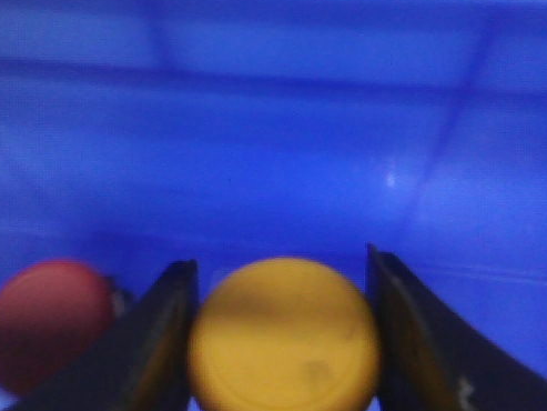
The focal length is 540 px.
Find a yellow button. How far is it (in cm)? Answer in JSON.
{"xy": [285, 342], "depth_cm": 9.1}
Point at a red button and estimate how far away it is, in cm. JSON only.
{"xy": [46, 323], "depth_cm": 15.3}
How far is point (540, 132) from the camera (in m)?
0.14
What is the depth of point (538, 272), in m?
0.22
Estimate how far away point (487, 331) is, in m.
0.21
